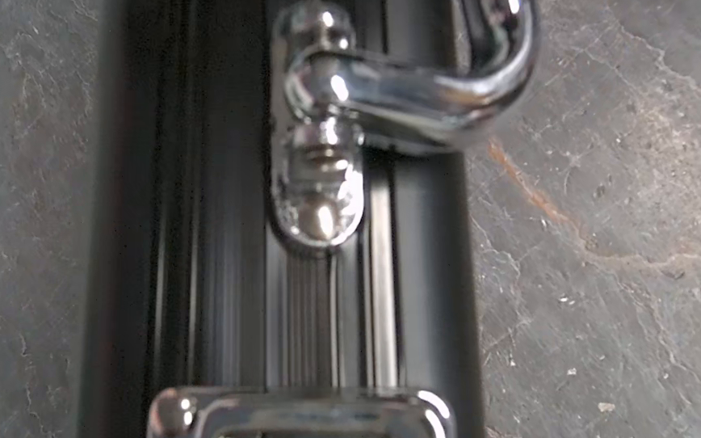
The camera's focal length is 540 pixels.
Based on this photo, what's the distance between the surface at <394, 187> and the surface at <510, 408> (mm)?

About 213 mm.

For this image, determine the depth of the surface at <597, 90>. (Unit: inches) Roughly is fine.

About 12 in.

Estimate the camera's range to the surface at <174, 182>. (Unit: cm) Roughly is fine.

About 8 cm.

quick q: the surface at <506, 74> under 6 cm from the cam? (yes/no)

No.

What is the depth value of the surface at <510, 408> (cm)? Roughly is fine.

About 26 cm.

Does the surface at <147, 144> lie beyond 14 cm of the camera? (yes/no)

No.

